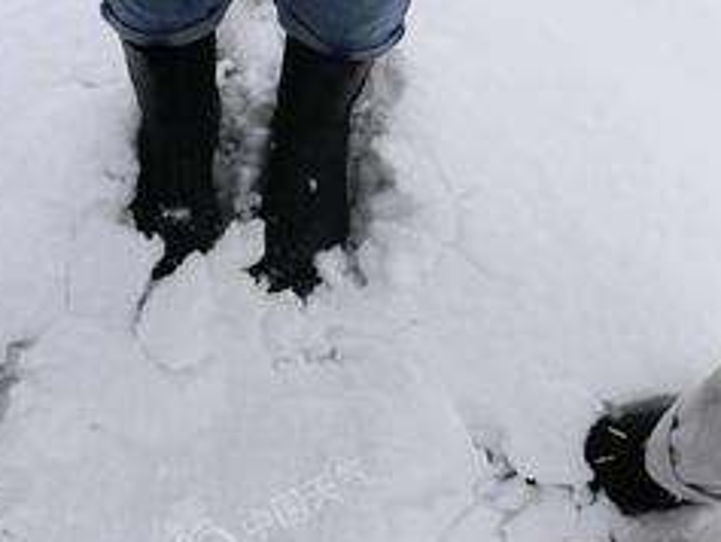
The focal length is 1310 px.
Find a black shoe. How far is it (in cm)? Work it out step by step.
Position in the image: (308, 165)
Opposite edges: (293, 290), (323, 56)
Span in pixels = √((323 − 293)² + (290 − 56)²) = 236 px
Real span ≈ 28.5 cm
Distance from the camera = focal length × real span ÷ span in pixels = 1310 × 28.5 ÷ 236 = 158.2 cm
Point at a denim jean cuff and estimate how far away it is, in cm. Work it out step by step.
Position in the image: (165, 38)
Opposite edges: (114, 28), (220, 22)
Span in pixels = √((220 − 114)² + (28 − 22)²) = 106 px
Real span ≈ 11.4 cm
Distance from the camera = focal length × real span ÷ span in pixels = 1310 × 11.4 ÷ 106 = 140.9 cm
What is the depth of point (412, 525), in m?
1.58
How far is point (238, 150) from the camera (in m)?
1.67
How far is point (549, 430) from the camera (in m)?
1.62
